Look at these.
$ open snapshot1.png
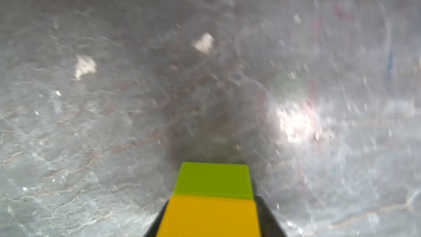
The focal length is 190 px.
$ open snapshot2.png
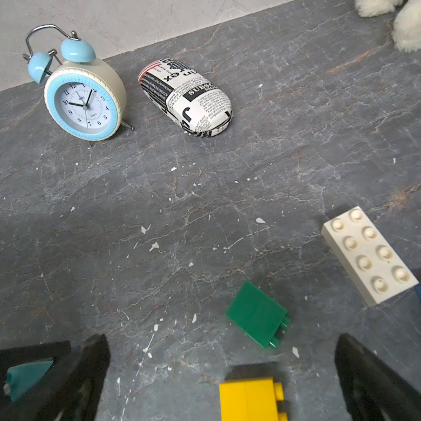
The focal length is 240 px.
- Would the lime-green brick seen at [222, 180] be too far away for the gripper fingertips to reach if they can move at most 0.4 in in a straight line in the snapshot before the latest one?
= yep
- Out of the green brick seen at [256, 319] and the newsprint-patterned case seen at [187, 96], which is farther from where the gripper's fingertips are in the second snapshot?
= newsprint-patterned case
